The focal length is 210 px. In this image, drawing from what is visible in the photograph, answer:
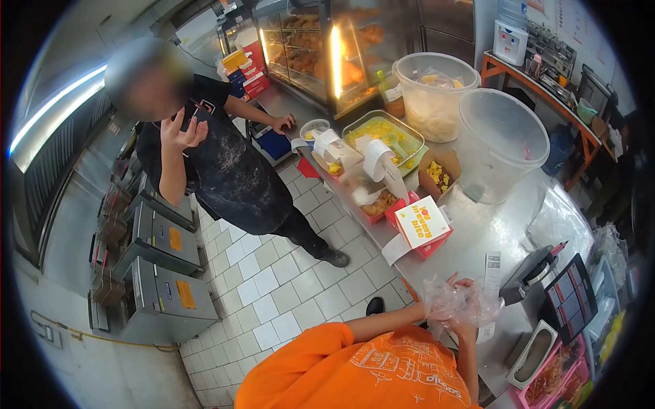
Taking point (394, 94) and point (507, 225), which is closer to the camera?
point (507, 225)

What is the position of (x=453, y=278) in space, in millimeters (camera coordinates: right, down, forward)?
(309, 185, 436)

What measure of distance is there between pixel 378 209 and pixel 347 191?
137mm

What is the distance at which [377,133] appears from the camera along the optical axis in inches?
30.29

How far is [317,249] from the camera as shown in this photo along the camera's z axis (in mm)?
1347

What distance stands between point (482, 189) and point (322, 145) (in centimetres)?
51.9

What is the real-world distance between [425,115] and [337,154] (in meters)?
0.346

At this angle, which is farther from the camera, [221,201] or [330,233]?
[330,233]

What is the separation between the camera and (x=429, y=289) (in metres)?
0.329

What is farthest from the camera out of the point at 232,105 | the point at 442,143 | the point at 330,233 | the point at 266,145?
the point at 266,145

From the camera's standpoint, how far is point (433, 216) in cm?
47.3

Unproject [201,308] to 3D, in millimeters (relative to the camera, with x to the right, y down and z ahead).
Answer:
(-907, 742, 1149)

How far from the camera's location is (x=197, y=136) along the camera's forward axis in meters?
0.344

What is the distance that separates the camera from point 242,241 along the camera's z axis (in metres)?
1.726

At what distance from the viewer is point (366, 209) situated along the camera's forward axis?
0.608 metres

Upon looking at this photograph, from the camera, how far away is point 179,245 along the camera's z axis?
4.435 ft

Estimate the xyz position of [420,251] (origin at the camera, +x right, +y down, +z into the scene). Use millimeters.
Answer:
(236, 123, 499)

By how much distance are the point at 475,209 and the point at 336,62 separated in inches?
27.77

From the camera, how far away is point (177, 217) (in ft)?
5.200

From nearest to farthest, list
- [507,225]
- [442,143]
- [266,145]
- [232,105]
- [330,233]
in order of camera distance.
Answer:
[507,225]
[442,143]
[232,105]
[330,233]
[266,145]

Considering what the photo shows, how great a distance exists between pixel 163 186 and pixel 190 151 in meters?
0.274

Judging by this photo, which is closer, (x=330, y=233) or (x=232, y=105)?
(x=232, y=105)

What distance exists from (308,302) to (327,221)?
2.024 feet
